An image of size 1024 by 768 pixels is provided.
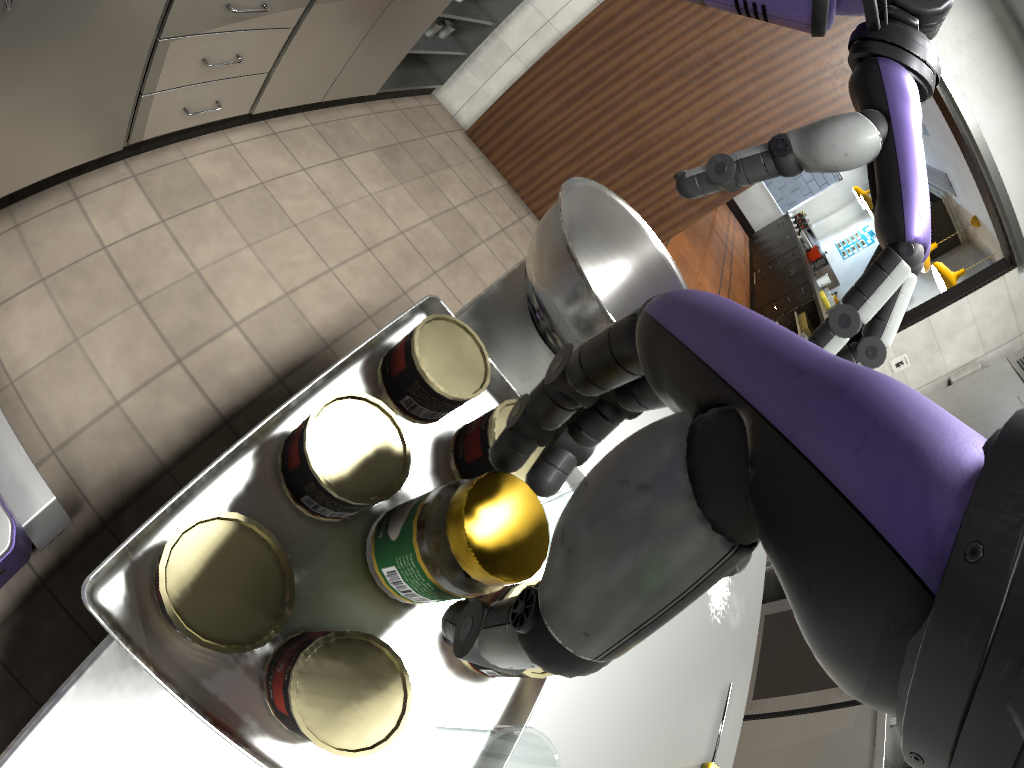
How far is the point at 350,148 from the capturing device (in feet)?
5.95

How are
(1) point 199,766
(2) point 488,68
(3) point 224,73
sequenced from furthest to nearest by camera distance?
1. (2) point 488,68
2. (3) point 224,73
3. (1) point 199,766

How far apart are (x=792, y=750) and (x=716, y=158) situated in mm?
1987

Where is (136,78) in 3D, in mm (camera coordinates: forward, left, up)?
(838, 924, 752)

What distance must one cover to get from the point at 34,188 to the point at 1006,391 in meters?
3.65

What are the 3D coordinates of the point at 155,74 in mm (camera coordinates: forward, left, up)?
(883, 902, 783)

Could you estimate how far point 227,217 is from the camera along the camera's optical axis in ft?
4.30

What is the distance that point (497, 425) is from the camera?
384 mm

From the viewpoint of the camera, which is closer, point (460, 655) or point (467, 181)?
point (460, 655)

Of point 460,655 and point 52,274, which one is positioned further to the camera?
point 52,274

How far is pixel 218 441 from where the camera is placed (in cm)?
106.9

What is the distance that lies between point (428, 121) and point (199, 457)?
1.99 metres

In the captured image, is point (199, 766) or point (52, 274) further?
point (52, 274)

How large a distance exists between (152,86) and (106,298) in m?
0.56

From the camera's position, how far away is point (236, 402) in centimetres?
114.0

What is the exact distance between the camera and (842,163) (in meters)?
0.31

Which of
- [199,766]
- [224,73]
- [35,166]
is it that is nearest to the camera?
[199,766]

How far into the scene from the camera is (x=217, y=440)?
1068 mm

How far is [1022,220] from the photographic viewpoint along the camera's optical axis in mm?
1434

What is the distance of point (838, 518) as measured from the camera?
7.9 centimetres

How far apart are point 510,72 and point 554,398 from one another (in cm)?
250.6

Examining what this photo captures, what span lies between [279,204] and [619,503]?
1.67 meters

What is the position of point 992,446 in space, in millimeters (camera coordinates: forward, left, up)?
(62, -88, -11)
